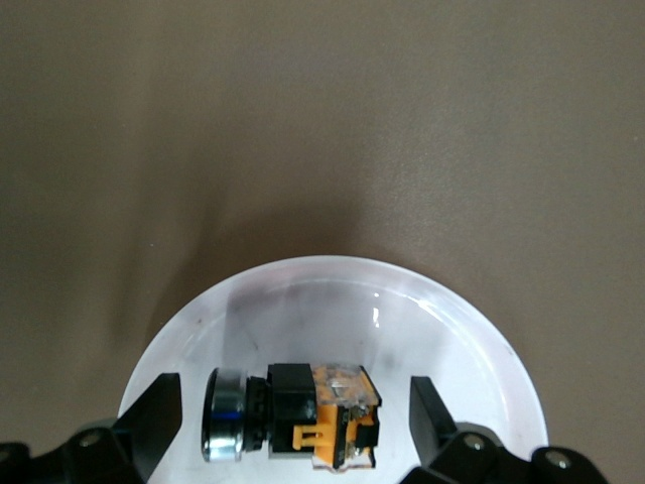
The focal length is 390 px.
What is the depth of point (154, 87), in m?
0.17
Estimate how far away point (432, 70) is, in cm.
16.8
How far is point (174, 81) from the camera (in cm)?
16.9
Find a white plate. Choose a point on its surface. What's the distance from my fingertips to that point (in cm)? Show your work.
Where the fingertips would meet: pixel (299, 385), depth ≈ 16.4 cm
White plate: pixel (375, 315), depth ≈ 17.3 cm
Ahead = object depth - fingertip depth = 17.3 - 16.4 = 0.9 cm
Right of the fingertips ≈ 3.3 cm
Down from the fingertips ≈ -2.8 cm
Total distance = √(ahead² + right² + down²) = √(0.9² + 3.3² + (-2.8)²) = 4.4 cm
